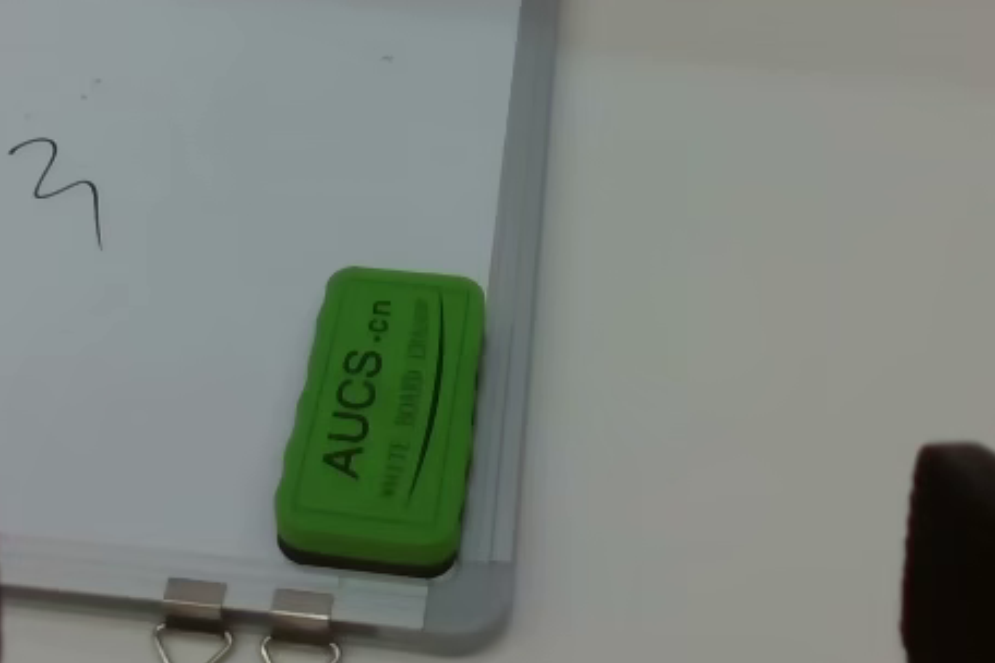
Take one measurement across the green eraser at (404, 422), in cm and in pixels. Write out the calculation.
True size: about 5.7 cm
Edges: (296, 408), (471, 432)
Size in pixels = sqrt((471 - 296)^2 + (432 - 408)^2) = 177 px
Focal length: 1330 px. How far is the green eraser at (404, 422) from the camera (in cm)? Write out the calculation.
Distance from the camera = focal length * true size / size in pixels = 1330 * 5.7 / 177 = 42.8 cm
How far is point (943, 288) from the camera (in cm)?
51.4
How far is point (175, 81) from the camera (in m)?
0.585
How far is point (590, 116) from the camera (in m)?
0.578
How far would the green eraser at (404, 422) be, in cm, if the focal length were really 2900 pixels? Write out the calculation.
Distance from the camera = focal length * true size / size in pixels = 2900 * 5.7 / 177 = 93.4 cm
